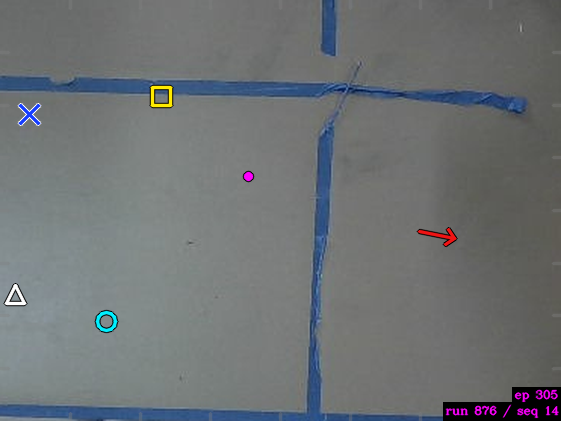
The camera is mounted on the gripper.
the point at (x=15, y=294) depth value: 0.497 m.
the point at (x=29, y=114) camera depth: 0.475 m.
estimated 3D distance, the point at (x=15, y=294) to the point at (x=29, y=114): 0.128 m.
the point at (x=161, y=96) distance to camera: 0.474 m.
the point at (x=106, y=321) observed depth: 0.502 m.
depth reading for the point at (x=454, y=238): 0.494 m.
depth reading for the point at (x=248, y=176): 0.485 m.
